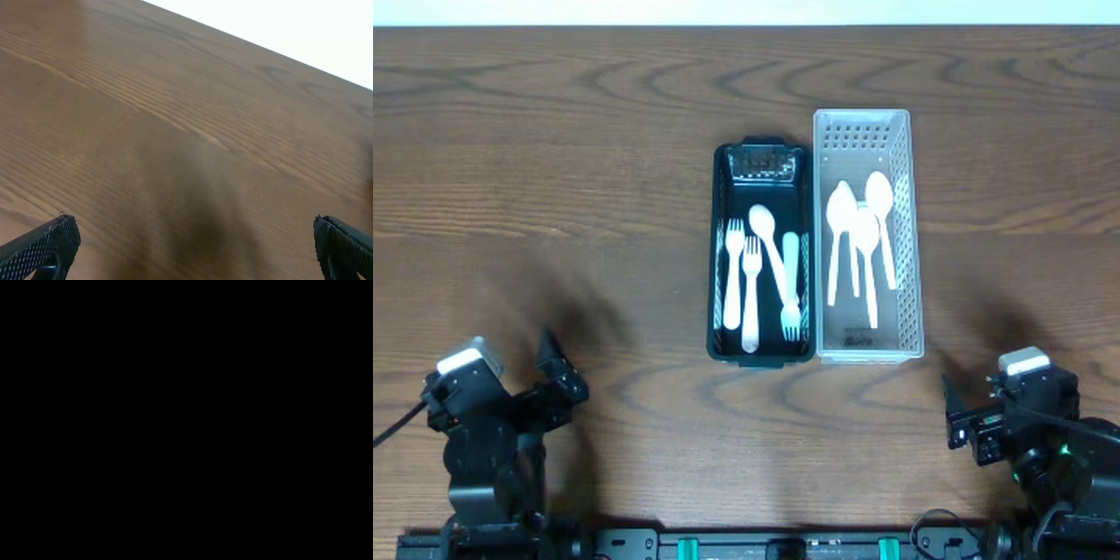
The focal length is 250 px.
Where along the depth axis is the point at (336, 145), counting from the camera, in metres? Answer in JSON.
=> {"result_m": 0.395}
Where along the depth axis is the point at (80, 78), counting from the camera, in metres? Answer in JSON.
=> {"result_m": 0.384}
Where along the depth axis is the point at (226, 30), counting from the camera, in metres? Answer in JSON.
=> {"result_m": 0.588}
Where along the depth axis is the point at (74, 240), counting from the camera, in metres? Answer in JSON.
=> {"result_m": 0.095}
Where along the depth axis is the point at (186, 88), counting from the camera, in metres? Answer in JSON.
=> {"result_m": 0.416}
